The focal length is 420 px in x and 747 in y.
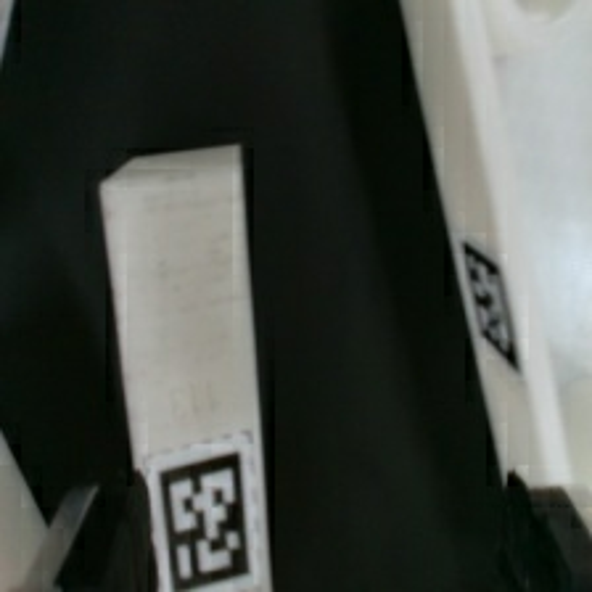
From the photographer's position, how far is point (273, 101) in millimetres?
121

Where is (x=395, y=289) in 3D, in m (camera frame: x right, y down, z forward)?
(0.030, 0.000, 0.133)

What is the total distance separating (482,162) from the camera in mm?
101

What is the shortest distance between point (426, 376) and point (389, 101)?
0.05 meters

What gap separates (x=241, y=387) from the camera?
0.326ft

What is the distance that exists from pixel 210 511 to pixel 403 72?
88mm

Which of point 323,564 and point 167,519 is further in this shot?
point 323,564

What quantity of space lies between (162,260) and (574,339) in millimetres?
133

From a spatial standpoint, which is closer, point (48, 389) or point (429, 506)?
point (48, 389)

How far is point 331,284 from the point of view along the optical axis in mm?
131

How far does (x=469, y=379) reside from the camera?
14.1cm

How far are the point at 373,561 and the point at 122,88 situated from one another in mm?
117

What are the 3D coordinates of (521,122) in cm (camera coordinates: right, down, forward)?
(6.8, -2.9, 12.8)

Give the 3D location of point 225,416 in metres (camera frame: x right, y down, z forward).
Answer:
(-0.018, 0.017, 0.100)

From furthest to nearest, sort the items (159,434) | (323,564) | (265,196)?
1. (323,564)
2. (265,196)
3. (159,434)

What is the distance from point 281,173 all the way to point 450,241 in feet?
0.18

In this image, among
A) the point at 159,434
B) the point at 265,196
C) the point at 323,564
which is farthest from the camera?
the point at 323,564

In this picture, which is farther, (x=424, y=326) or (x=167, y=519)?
(x=424, y=326)

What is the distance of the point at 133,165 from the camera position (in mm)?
111

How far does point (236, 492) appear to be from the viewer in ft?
0.34

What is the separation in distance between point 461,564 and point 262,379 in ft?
0.27

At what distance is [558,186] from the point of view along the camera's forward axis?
0.13 m

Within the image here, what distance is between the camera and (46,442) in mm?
127
